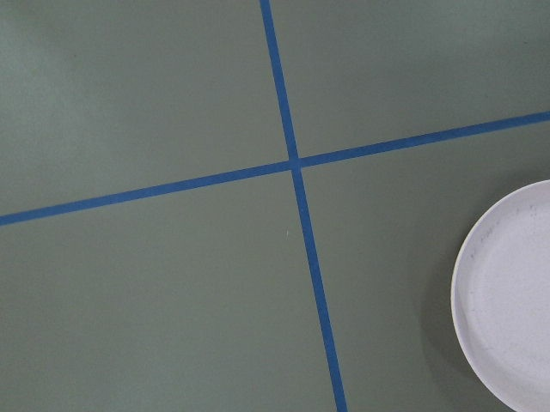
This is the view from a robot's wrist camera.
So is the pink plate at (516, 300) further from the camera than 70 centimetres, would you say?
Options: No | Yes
No
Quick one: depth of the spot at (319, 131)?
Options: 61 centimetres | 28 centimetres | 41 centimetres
41 centimetres
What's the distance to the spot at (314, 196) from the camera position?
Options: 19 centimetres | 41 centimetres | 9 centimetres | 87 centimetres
41 centimetres
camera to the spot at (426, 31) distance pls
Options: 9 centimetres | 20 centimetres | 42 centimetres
42 centimetres
